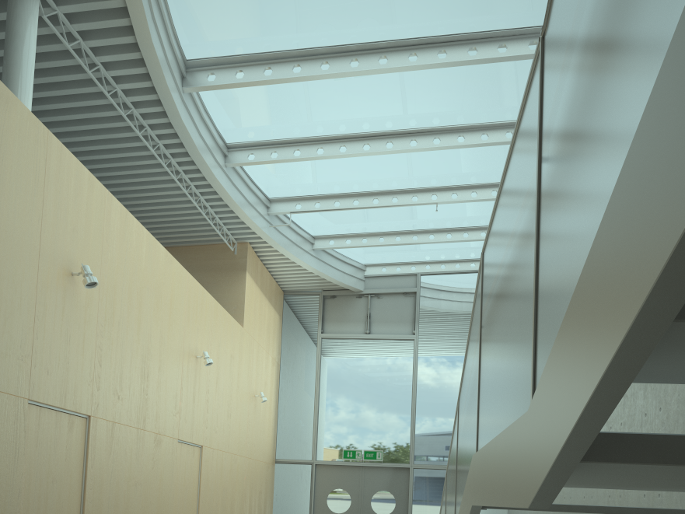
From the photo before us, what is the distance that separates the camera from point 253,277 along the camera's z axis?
11.6 metres

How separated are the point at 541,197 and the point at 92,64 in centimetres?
621

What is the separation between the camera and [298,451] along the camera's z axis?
42.6 ft

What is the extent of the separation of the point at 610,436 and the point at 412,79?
7.20 metres

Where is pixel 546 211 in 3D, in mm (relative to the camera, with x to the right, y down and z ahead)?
(495, -104, 1708)

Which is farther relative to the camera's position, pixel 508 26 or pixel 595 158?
pixel 508 26

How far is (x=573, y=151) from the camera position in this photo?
1451mm

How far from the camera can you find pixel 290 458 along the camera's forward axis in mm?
12948

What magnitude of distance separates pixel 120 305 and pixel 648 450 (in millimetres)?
5822

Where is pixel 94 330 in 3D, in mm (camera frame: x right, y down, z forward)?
(-2190, 629, 5916)

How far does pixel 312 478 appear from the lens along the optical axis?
1272 cm

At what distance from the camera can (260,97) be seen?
27.8ft

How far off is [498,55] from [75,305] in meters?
4.84

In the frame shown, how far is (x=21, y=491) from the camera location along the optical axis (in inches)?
180

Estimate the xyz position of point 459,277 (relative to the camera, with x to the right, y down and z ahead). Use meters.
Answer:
(2.38, 0.43, 13.90)

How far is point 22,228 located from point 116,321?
1560mm

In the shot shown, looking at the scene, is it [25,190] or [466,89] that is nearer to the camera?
[25,190]

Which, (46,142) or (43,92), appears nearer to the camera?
(46,142)

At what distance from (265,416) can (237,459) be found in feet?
6.69

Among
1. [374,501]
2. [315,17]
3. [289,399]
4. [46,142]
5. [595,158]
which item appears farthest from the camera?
[289,399]

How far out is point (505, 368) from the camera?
226cm

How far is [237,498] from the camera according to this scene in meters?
10.1

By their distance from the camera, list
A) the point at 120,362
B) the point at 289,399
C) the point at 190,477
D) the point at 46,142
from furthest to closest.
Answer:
1. the point at 289,399
2. the point at 190,477
3. the point at 120,362
4. the point at 46,142
